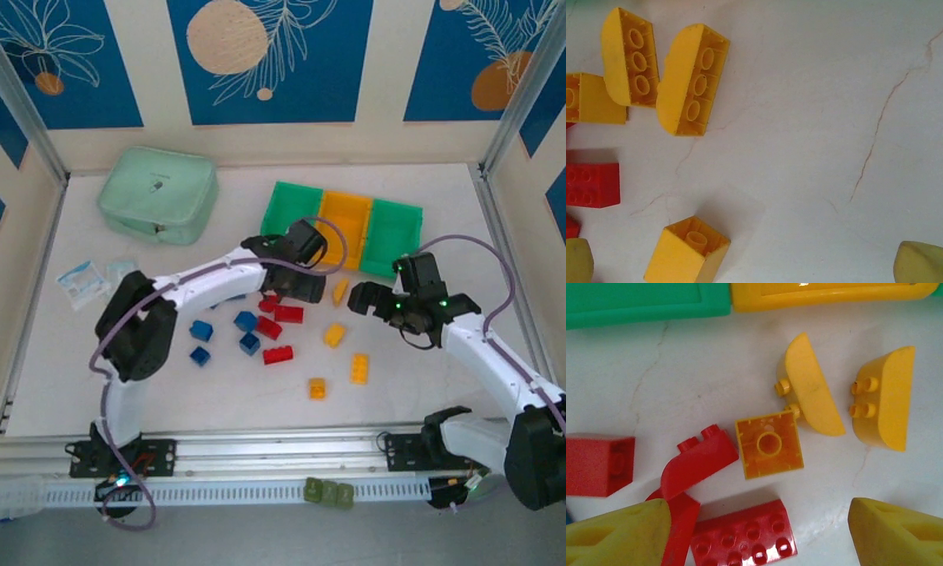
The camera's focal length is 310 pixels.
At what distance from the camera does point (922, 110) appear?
Roughly 15.3cm
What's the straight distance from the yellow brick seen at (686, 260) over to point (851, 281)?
Roughly 9.0cm
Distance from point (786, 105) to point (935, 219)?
Roughly 9.4cm
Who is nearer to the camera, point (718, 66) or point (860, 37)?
Point (860, 37)
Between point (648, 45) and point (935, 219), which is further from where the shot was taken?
Point (648, 45)
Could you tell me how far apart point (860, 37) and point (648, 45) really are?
Roughly 13.8cm
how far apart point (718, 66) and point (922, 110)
Roughly 11.6cm
